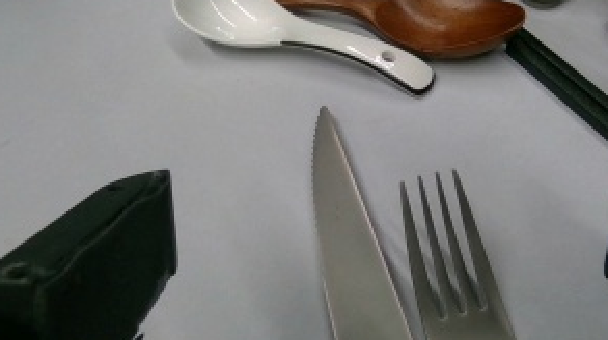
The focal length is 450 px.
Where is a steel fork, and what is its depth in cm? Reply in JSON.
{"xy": [467, 330], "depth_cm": 12.5}
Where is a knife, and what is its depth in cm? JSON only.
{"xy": [370, 328], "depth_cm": 12.7}
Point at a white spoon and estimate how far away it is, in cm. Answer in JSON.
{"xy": [223, 9], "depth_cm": 22.4}
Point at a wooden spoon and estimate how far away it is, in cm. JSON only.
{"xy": [447, 25], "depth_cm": 19.1}
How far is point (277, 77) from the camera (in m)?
0.204
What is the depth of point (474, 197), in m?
0.152
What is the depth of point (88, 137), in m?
0.196
